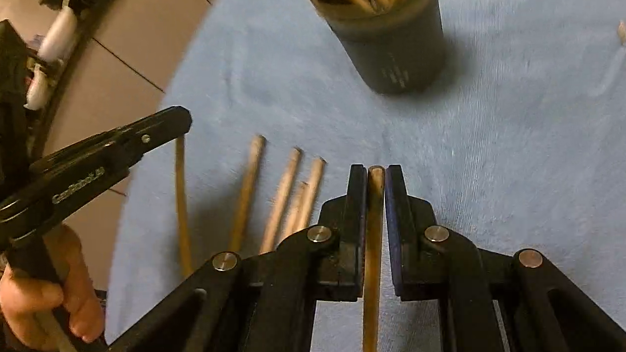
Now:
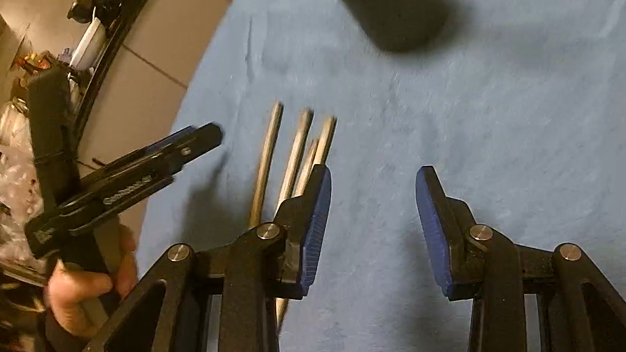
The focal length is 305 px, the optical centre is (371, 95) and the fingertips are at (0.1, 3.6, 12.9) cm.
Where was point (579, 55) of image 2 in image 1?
[575, 113]
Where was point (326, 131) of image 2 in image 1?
[315, 174]
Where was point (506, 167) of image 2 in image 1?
[502, 223]
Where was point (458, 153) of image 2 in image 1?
[455, 207]
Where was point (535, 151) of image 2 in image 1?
[530, 208]
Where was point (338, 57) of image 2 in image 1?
[328, 93]
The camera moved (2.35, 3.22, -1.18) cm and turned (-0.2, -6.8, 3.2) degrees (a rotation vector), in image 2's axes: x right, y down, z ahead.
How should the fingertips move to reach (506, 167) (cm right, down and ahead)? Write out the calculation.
Match in image 1: (502, 223)
Lens distortion: too large to triangulate
Depth by eye ≈ 17.2 cm
Right of the camera ≈ 8.4 cm
Down from the camera ≈ 4.5 cm
Offset = (right, down, depth) − fingertips = (8.4, 4.5, 17.2) − (0.1, 3.6, 12.9) = (8.3, 0.9, 4.3) cm
Between the fingers? no
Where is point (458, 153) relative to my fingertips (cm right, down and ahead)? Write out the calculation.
Match in image 1: (455, 207)
Lens distortion: too large to triangulate
Depth by eye ≈ 19.0 cm
Right of the camera ≈ 5.6 cm
Down from the camera ≈ 3.8 cm
Offset = (right, down, depth) − fingertips = (5.6, 3.8, 19.0) − (0.1, 3.6, 12.9) = (5.5, 0.2, 6.1) cm
Between the fingers? no
